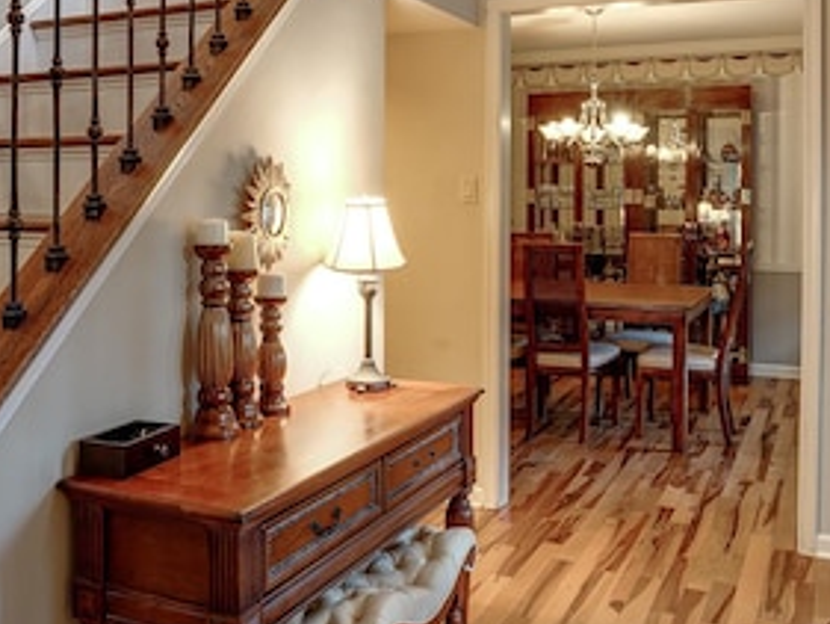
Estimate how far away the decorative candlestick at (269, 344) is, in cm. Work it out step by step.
Opposite edges: (270, 272), (273, 416)
Physical size: about 37.4 cm
Size in the image = sqrt((273 - 270)^2 + (416 - 272)^2) = 144 px
Focal length: about 1000 px
Distance from the camera = focal length * physical size / size in the image = 1000 * 37.4 / 144 = 259.7 cm
